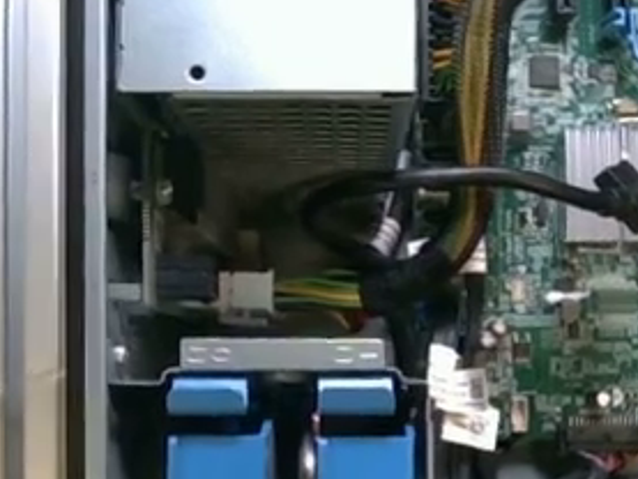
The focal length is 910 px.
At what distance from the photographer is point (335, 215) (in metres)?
0.324

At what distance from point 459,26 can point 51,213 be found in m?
0.189

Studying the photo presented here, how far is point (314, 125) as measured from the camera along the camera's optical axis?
8.70 inches

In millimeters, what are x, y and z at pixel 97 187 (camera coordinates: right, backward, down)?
(-45, -192, -10)

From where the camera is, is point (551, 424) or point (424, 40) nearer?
point (424, 40)

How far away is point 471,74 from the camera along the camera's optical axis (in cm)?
26.5

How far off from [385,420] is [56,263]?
211 millimetres

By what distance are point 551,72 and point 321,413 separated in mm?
202

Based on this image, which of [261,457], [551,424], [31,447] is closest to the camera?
[261,457]

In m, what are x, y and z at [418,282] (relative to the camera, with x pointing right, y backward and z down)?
(0.030, -0.269, 0.013)

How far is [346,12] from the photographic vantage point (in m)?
0.200

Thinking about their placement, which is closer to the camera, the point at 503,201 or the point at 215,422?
the point at 215,422

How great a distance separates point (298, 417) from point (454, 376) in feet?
0.269

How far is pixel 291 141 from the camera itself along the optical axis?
0.236 metres

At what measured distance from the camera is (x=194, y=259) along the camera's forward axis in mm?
219

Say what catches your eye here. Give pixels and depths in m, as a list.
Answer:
- disk (369, 468): 0.195 m

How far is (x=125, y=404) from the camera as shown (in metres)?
0.199

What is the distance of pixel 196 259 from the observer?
8.61 inches
